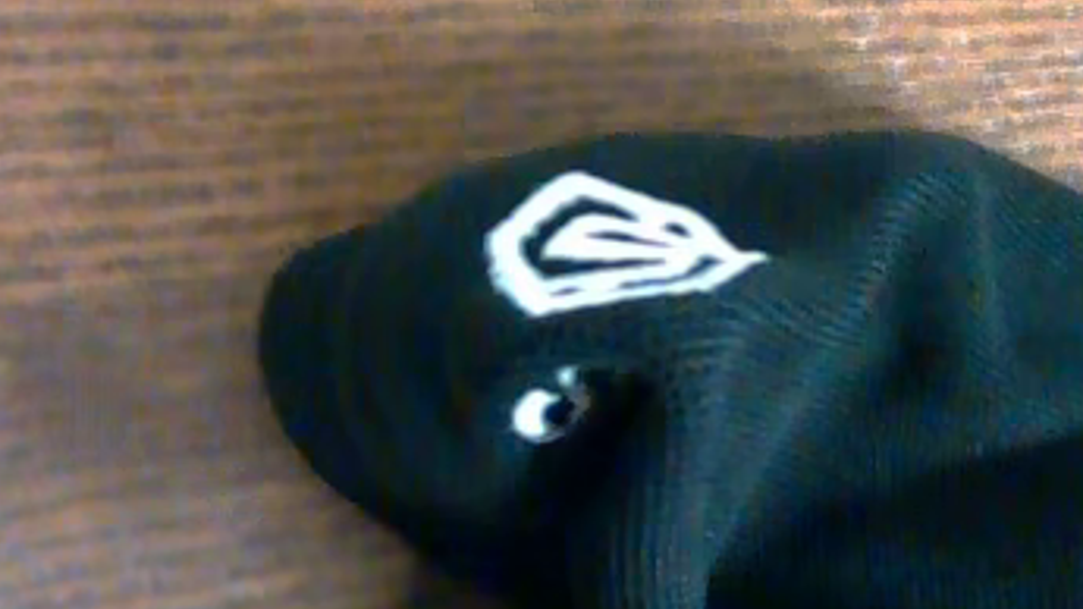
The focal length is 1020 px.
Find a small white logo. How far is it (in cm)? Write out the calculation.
Location: (591, 249)
Opposite edges: (487, 255), (707, 221)
Apparent span = √((707 - 487)² + (255 - 221)²) = 223 px
True span ≈ 1.9 cm
Distance = focal length × true span / apparent span = 1020 × 1.9 / 223 = 8.7 cm
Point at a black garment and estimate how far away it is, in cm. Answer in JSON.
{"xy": [1059, 566], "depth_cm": 10.1}
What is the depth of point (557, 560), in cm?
9.0
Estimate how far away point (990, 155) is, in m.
0.106
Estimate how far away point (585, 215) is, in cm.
8.4
